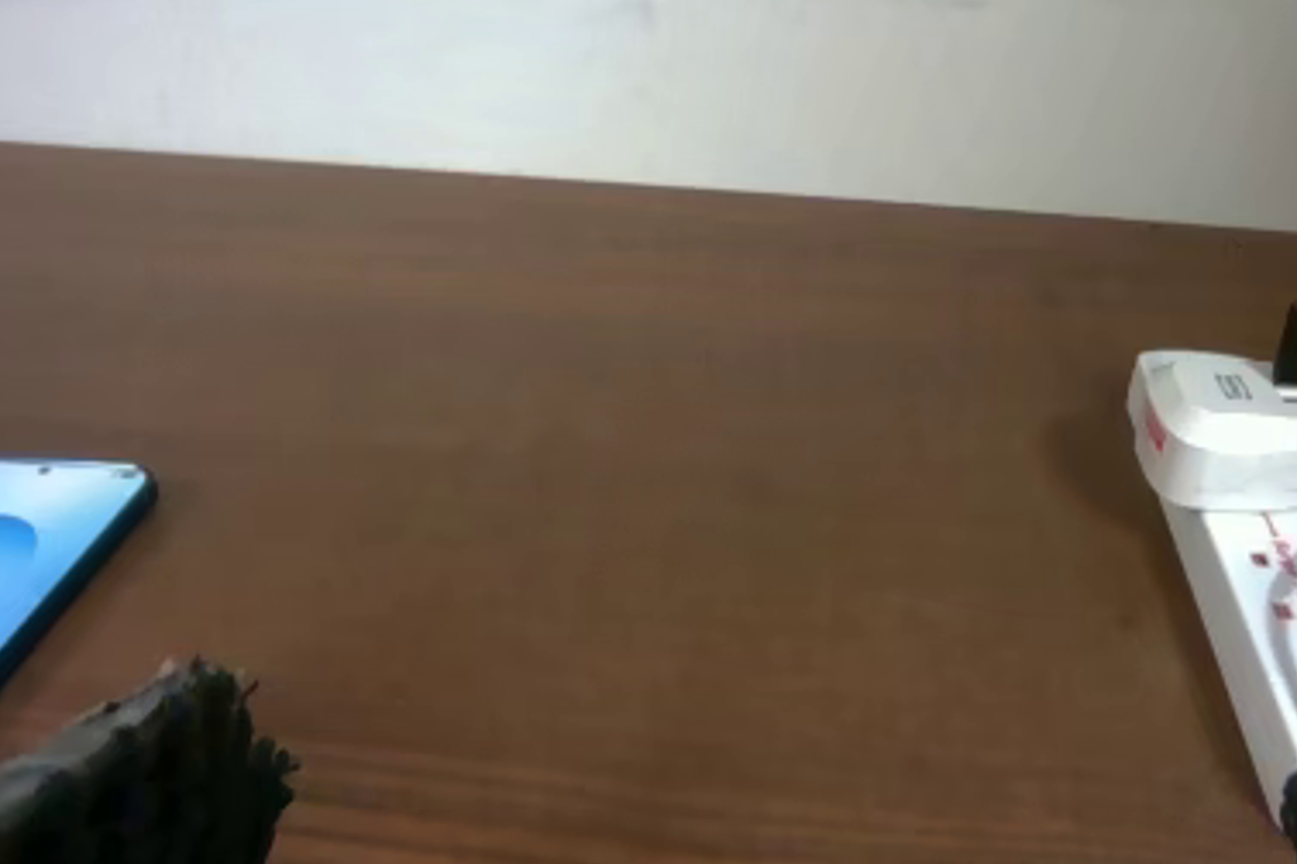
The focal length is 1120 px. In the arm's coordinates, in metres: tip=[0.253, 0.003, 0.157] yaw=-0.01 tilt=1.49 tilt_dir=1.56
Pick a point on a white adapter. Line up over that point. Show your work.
White adapter: pixel (1267, 538)
Where the gripper would land: below the picture
Error right in the picture ≈ 0.151 m
Error up in the picture ≈ 0.204 m
Picture right, in the arm's axes = (cos(yaw), sin(yaw)) = (cos(-0.01), sin(-0.01)) = (1.000, -0.010)
Picture up, in the arm's axes = (-sin(yaw), cos(yaw)) = (0.010, 1.000)
Move = error right × picture right + error up × picture up = 0.151 × (1.000, -0.010) + 0.204 × (0.010, 1.000) = (0.153, 0.202) m
Target = tip + move = (0.253, 0.003) + (0.153, 0.202) = (0.406, 0.205) m
Distance to move = √(0.153² + 0.202²) = 0.253 m
Lined up to begin with (within 0.02 m)? 0.253 ≥ 0.02, so no
